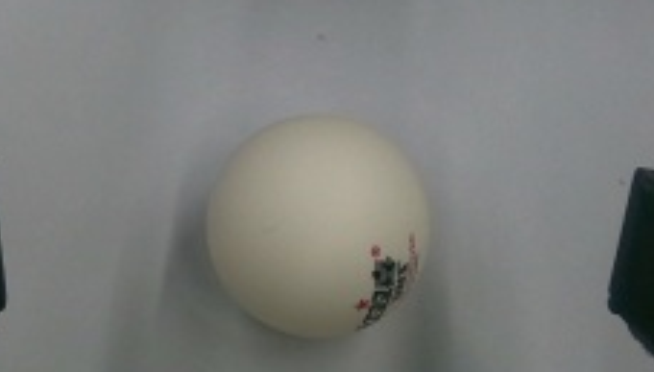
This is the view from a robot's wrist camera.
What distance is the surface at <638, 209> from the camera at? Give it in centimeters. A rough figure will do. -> 9 cm
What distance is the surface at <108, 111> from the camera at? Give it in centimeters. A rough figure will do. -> 15 cm
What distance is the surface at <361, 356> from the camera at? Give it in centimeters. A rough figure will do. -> 13 cm
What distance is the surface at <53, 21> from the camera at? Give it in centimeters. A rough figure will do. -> 15 cm
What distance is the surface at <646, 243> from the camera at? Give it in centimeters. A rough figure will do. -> 9 cm
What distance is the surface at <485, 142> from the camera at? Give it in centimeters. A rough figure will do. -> 15 cm
